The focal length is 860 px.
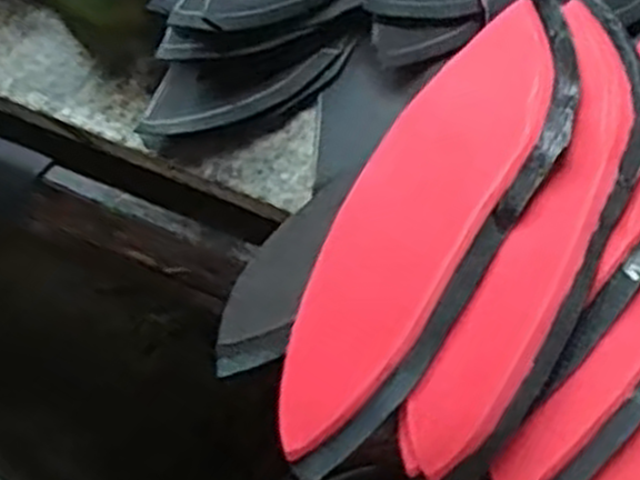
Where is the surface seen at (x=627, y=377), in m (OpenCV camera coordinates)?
(0.117, 0.052, 0.317)

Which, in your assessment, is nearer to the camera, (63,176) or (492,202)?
(492,202)

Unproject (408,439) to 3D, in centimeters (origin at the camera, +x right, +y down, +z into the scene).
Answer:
(3.5, 7.5, 33.0)

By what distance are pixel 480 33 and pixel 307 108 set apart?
0.278 feet

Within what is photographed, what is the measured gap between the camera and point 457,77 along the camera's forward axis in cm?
36.5

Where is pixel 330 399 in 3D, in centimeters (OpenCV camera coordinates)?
(0.5, 6.0, 33.6)

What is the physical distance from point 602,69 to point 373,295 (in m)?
0.140

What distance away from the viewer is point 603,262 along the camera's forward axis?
0.329 metres

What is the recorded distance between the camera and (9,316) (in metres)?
1.280

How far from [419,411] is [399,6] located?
180mm

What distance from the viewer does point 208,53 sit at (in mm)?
380

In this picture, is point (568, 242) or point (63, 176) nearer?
point (568, 242)

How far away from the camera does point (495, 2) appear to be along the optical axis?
38.7 centimetres

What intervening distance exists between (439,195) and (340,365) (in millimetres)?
77

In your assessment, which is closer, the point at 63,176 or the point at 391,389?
the point at 391,389

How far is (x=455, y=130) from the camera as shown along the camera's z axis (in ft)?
1.157

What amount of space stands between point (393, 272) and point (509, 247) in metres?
0.046

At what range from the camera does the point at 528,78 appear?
1.161ft

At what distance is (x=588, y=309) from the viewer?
325mm

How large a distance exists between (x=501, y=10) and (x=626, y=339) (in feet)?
0.524

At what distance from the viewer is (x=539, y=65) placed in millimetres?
358
